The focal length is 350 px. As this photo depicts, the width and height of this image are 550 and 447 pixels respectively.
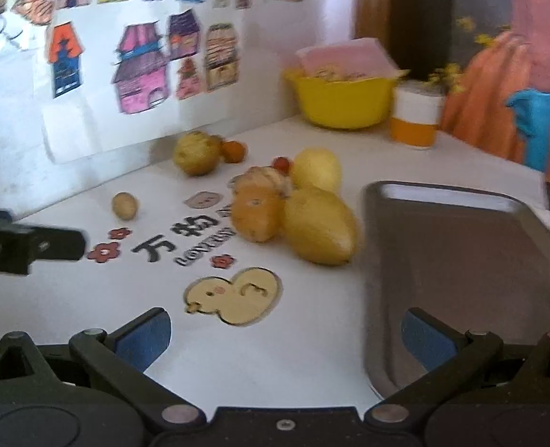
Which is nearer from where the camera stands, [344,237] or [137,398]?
[137,398]

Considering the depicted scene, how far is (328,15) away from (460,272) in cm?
63.5

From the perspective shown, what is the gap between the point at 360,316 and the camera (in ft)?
0.763

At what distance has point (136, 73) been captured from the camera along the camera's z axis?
388mm

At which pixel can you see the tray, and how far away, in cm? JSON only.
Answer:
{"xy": [473, 254], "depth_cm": 29.1}

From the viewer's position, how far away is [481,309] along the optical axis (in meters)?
0.228

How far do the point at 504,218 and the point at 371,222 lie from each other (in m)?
0.173

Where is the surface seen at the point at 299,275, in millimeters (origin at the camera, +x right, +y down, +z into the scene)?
(19, 39, 271)

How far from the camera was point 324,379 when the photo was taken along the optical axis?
7.42 inches

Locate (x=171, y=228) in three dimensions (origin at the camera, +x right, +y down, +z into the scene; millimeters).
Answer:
(-96, 4, 326)

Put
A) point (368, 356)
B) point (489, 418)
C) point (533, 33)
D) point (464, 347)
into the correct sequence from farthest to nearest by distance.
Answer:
point (533, 33), point (368, 356), point (464, 347), point (489, 418)

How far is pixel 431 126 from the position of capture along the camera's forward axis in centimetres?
52.8

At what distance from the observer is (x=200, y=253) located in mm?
292

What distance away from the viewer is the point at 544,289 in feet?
0.776

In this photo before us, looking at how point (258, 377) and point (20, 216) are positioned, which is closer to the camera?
point (258, 377)

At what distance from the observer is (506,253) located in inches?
11.37

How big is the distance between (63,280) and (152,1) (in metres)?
0.332

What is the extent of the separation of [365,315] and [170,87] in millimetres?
373
